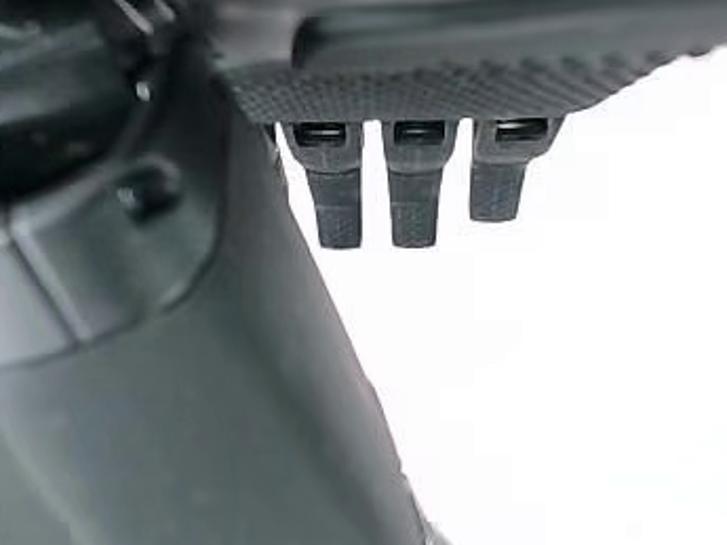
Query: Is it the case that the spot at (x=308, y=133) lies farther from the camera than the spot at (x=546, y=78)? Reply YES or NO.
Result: YES
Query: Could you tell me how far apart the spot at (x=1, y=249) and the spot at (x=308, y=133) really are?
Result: 3.3 inches
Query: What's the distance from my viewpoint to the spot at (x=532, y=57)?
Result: 2.5 inches
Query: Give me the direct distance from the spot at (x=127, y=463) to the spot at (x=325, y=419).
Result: 0.8 inches
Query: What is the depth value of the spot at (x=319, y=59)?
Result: 2.4 inches
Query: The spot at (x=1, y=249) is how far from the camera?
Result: 1.9 inches
